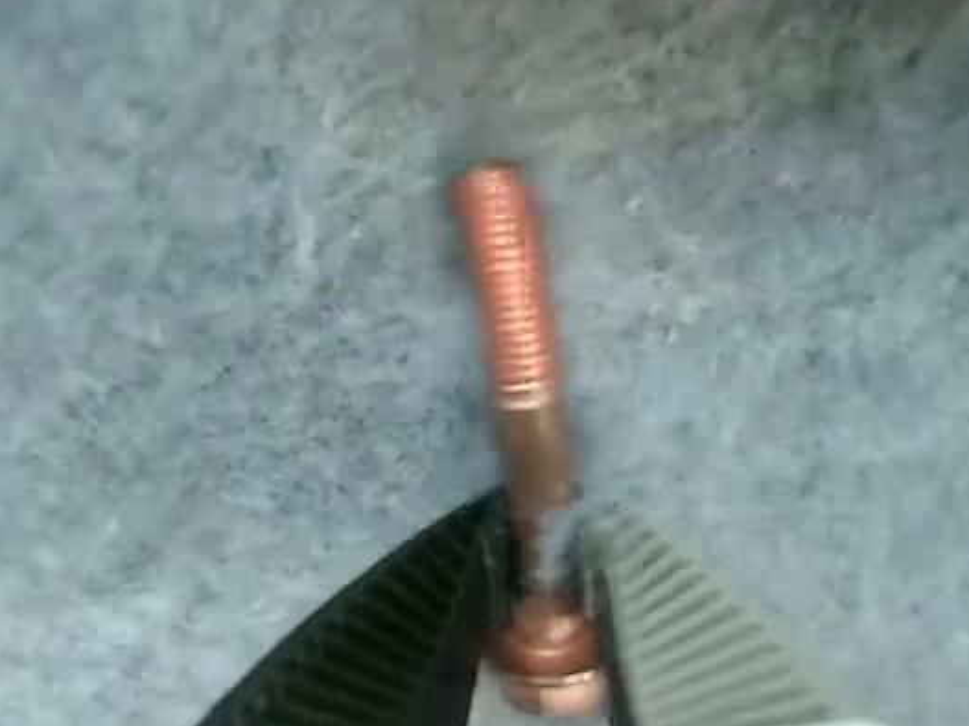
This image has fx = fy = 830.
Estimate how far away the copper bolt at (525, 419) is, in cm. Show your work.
Actual size: about 7.9 cm
Opposite edges: (503, 162), (551, 714)
Size in the image = sqrt((551 - 503)^2 + (714 - 162)^2) = 554 px
Distance from the camera = focal length * actual size / size in the image = 830 * 7.9 / 554 = 11.8 cm
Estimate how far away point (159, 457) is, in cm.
12.1
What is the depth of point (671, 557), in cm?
11.0
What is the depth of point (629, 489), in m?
0.120
